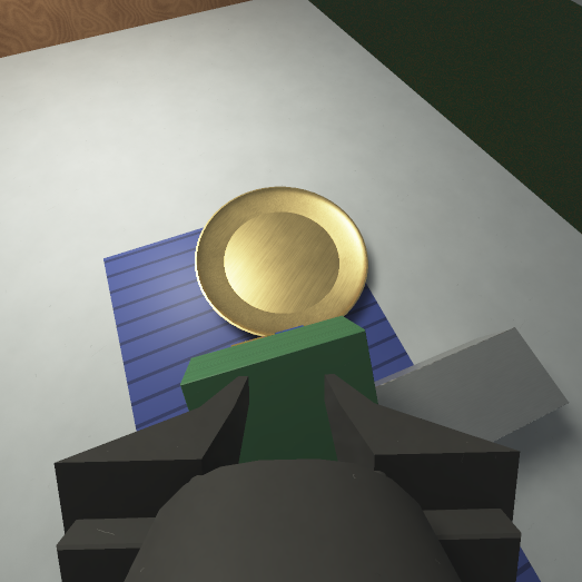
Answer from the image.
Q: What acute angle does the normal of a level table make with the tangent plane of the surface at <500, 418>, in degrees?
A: 90°
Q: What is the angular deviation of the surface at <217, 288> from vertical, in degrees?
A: 69°
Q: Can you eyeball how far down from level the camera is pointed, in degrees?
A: 67°
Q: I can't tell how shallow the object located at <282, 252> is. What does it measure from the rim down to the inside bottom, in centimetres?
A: 1.5 cm
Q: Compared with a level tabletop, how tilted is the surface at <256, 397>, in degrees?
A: 32°
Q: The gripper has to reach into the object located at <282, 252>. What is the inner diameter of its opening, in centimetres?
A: 23.4 cm
